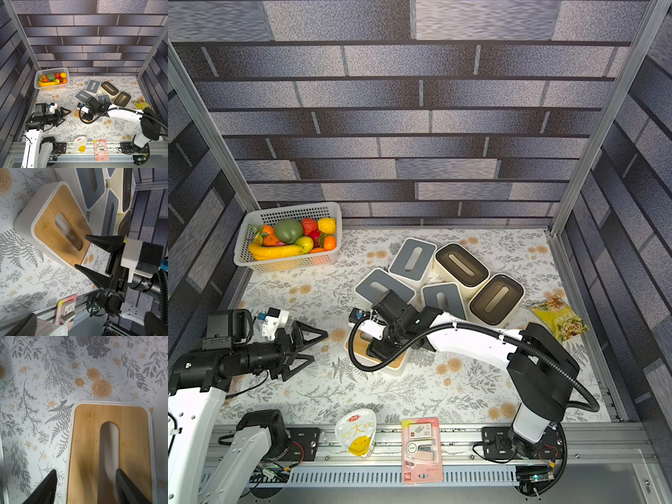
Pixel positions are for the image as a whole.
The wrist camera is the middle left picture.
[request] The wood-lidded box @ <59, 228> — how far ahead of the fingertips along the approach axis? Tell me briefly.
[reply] Roughly 0.170 m ahead of the tips.
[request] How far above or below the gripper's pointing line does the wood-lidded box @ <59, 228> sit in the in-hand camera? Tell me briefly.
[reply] Offset is 0.029 m up.
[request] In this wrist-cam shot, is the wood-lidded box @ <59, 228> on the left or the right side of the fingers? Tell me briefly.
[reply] It's left for the wood-lidded box @ <59, 228>.
